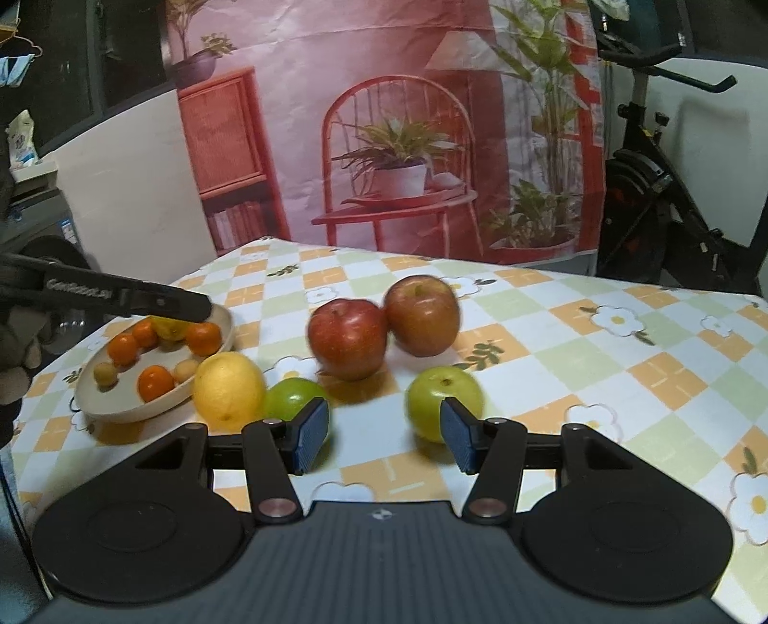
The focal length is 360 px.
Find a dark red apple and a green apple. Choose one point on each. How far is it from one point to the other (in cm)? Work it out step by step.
Dark red apple: at (345, 330), depth ≈ 24.2 cm
Green apple: at (438, 382), depth ≈ 19.8 cm
Gap in the image plane ≈ 6.3 cm
Depth gap = 24.2 - 19.8 = 4.4 cm
Straight-line distance = sqrt(gap in the image plane^2 + depth gap^2) = sqrt(6.3^2 + 4.4^2) = 7.7 cm
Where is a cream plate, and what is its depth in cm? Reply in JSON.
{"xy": [132, 410], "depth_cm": 22.6}
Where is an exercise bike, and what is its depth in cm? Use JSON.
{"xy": [657, 237], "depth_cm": 89.9}
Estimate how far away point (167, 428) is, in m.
0.243
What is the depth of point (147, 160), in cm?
94.3
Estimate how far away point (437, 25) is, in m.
0.689
